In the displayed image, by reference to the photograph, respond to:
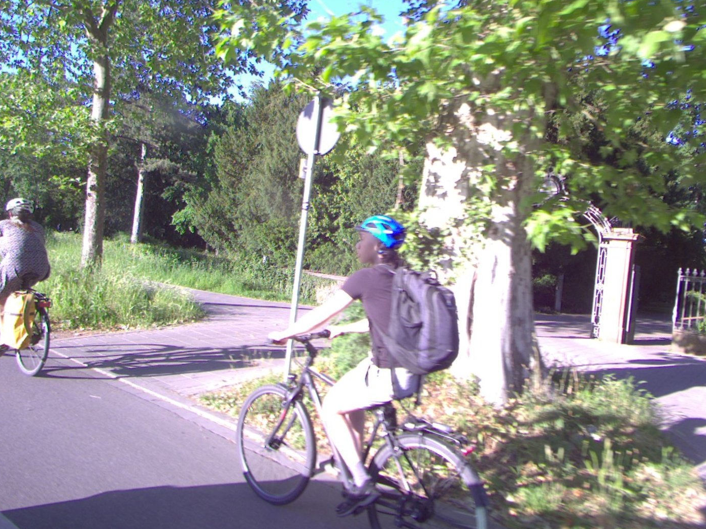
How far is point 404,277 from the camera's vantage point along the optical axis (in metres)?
2.54

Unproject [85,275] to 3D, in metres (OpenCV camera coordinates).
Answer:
(-4.96, 0.20, 9.79)

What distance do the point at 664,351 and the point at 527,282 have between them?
1166 cm

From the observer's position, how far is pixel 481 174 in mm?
4768

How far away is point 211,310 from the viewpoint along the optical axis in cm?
1105

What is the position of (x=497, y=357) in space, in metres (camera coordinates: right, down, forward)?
(1.33, 0.82, 4.50)

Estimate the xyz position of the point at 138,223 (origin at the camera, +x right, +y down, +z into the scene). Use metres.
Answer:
(-24.20, -4.52, 59.23)

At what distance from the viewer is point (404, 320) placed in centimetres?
246

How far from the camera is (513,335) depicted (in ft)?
15.2

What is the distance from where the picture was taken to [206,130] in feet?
195

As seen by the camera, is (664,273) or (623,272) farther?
(664,273)

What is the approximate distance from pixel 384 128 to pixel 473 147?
147 cm

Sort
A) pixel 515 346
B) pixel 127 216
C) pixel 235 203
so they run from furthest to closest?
pixel 127 216 > pixel 235 203 > pixel 515 346

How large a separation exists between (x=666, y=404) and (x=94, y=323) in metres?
8.46

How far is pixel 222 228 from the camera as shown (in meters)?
44.5

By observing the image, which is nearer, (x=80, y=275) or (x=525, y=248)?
(x=525, y=248)

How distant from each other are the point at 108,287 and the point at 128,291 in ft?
1.30

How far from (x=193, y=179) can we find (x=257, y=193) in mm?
18698

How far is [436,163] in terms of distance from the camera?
503 cm

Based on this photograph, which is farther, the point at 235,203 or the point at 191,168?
the point at 191,168

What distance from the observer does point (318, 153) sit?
17.2 ft

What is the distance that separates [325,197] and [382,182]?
32.7ft

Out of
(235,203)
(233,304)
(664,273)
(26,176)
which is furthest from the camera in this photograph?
(26,176)
